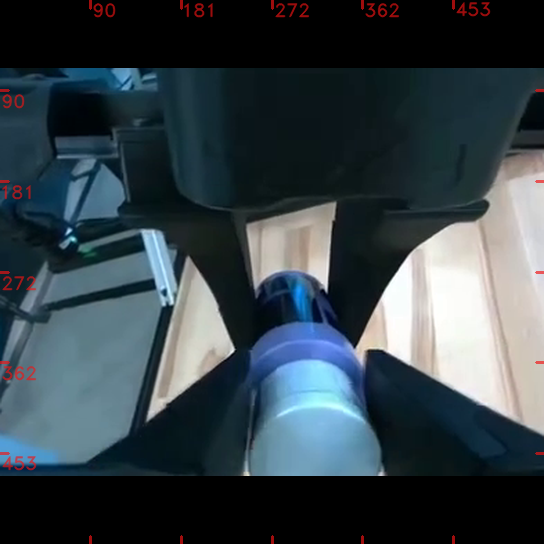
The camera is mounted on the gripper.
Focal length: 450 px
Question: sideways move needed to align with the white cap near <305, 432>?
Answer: 0.4 cm left.

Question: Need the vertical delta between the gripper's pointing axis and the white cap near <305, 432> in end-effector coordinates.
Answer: 0.1 cm down.

